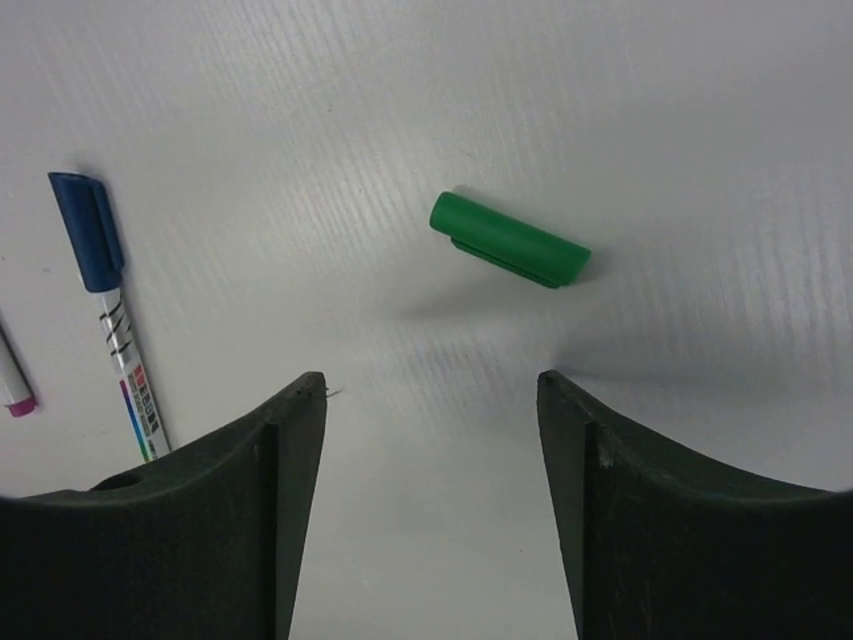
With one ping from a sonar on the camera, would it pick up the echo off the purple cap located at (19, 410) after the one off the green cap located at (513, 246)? yes
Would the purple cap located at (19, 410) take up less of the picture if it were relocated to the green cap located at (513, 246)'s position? no
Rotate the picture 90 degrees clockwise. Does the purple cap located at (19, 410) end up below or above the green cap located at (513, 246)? above
